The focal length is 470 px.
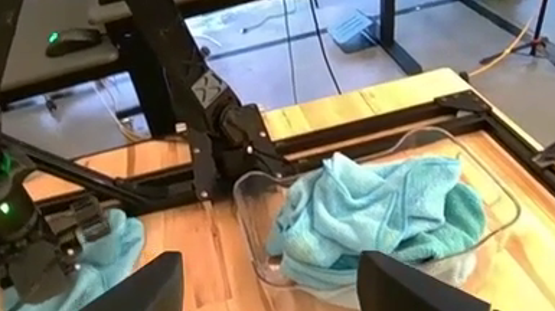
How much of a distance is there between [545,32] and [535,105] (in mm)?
761

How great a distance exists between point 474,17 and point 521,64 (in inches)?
23.24

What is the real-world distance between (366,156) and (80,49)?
687 millimetres

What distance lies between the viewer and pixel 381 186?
493mm

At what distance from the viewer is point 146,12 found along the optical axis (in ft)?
1.60

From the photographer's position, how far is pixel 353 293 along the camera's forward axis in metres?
0.46

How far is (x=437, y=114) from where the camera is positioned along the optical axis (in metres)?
0.74

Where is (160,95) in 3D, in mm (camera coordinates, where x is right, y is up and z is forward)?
(-255, 129, 1008)

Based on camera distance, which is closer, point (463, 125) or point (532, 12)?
point (463, 125)

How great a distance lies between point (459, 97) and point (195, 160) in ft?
1.37

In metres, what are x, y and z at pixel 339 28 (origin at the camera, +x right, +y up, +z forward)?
(0.378, 0.794, 3.041)

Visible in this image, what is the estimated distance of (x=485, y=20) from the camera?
296.0cm

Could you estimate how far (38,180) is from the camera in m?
0.74

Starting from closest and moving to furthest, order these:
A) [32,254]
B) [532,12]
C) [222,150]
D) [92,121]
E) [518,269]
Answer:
[32,254]
[518,269]
[222,150]
[92,121]
[532,12]

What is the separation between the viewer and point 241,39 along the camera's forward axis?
3.19 metres

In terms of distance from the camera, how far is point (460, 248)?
0.47 m

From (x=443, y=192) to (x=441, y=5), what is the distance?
304.2 centimetres

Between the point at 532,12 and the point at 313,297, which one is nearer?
the point at 313,297

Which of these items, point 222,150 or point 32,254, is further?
point 222,150

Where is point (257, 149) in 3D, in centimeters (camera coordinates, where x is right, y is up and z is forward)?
(-2.9, 0.8, 64.6)

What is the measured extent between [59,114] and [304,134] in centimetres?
238.7

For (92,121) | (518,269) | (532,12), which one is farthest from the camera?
(532,12)

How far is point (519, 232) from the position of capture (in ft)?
1.83
